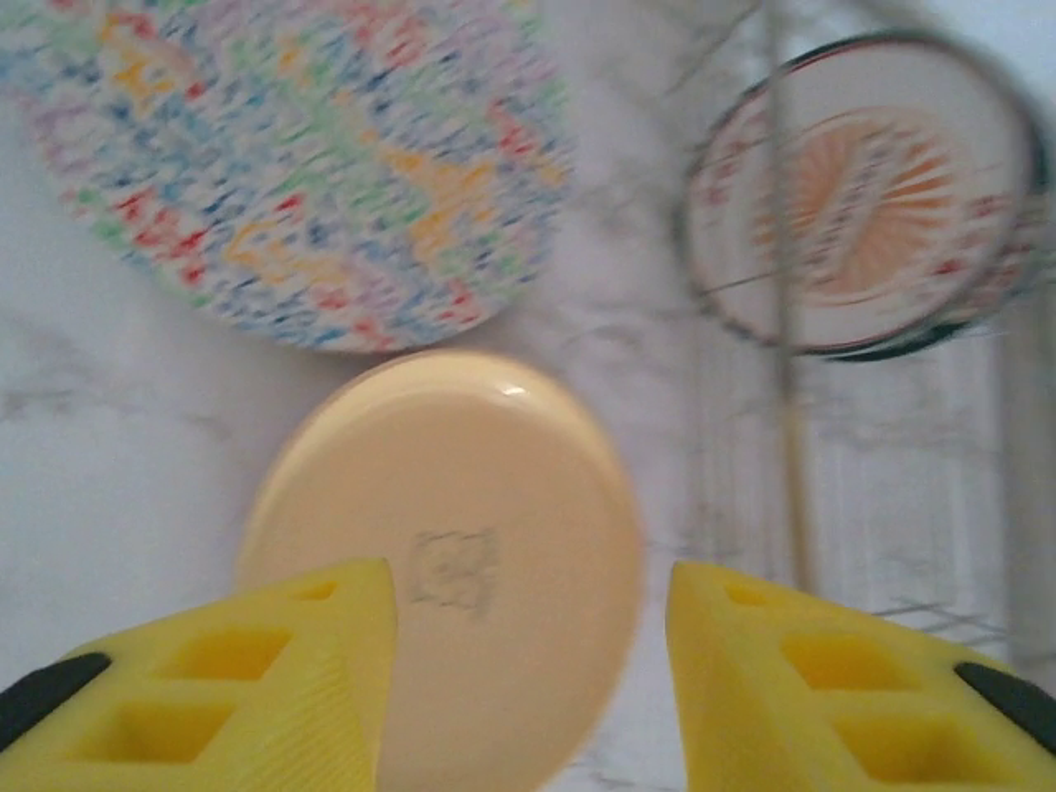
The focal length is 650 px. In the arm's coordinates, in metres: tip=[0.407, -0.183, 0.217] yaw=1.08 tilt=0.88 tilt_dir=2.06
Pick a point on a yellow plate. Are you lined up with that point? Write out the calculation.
Yellow plate: at (456, 466)
Where the gripper would land if it went straight down: (265, 538)
Gap right in the image ≈ 0.086 m
Gap up in the image ≈ 0.032 m
Image right, in the arm's axes = (cos(yaw), sin(yaw)) = (cos(1.08), sin(1.08)) = (0.471, 0.882)
Image up, in the arm's axes = (-sin(yaw), cos(yaw)) = (-0.882, 0.471)
Move = gap right × image right + gap up × image up = 0.086 × (0.471, 0.882) + 0.032 × (-0.882, 0.471) = (0.012, 0.091) m
New position = tip + move = (0.407, -0.183) + (0.012, 0.091) = (0.419, -0.092) m
Distance to move = √(0.012² + 0.091²) = 0.092 m
Lined up (within 0.02 m)? 0.092 ≥ 0.02, so no
